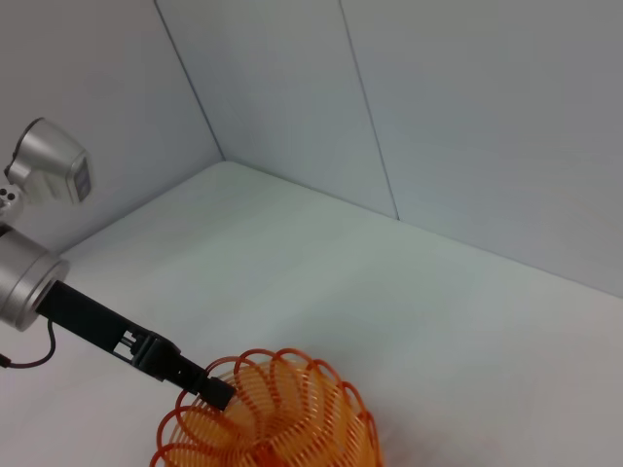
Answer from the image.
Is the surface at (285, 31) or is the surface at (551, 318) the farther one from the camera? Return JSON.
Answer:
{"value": "surface at (285, 31)"}
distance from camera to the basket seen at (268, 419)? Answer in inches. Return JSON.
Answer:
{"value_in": 16.5}
